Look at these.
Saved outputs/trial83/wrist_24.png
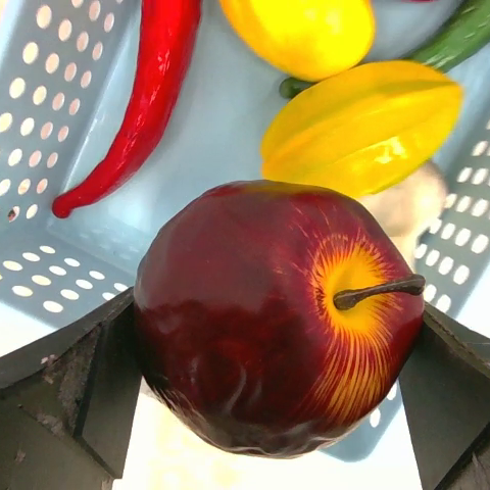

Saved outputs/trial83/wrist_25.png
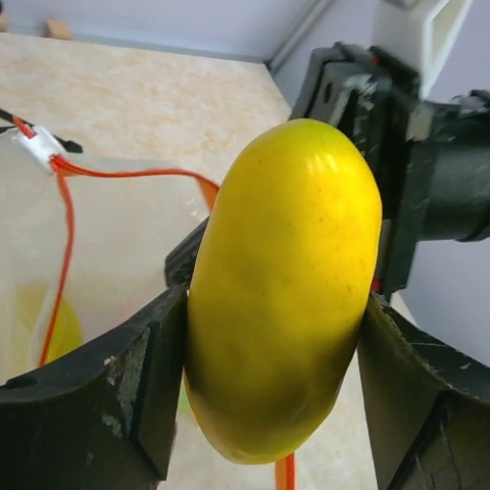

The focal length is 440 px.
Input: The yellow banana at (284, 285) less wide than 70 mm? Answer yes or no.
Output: Yes
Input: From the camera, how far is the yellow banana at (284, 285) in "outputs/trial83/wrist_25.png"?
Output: 108 mm
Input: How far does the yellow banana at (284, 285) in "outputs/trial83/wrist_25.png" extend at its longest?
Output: 98 mm
